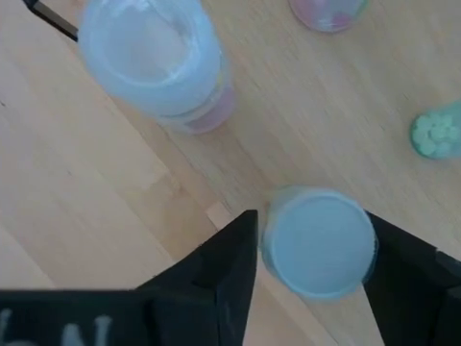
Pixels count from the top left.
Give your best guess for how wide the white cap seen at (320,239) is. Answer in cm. Maybe 2.8 cm.
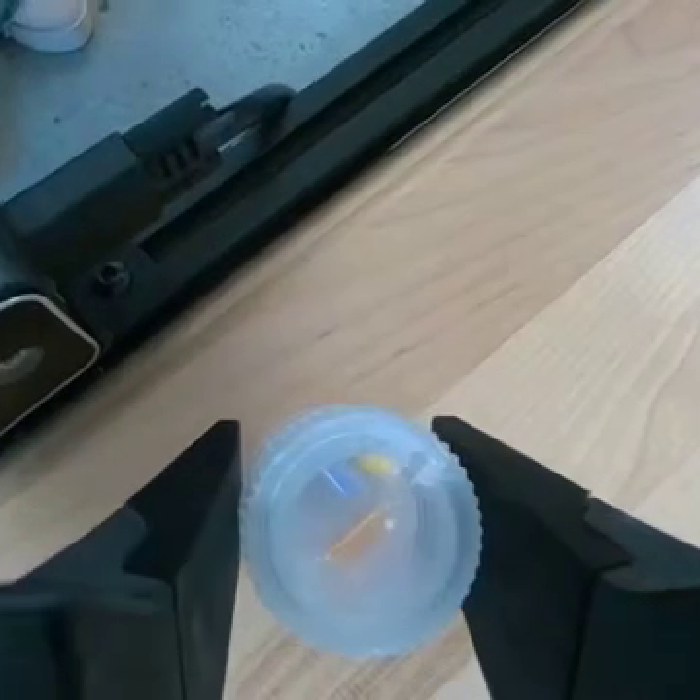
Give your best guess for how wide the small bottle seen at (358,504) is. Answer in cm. Maybe 3.1 cm.
